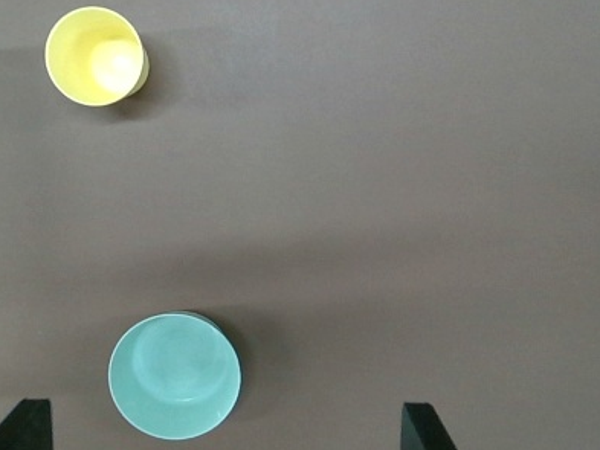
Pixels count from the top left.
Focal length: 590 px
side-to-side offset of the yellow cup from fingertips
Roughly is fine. left by 144 millimeters
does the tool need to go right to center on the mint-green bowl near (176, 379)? no
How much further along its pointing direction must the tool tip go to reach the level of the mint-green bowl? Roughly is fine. 402 millimeters
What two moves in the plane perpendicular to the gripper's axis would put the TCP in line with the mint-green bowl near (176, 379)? left by 80 millimeters, down by 161 millimeters
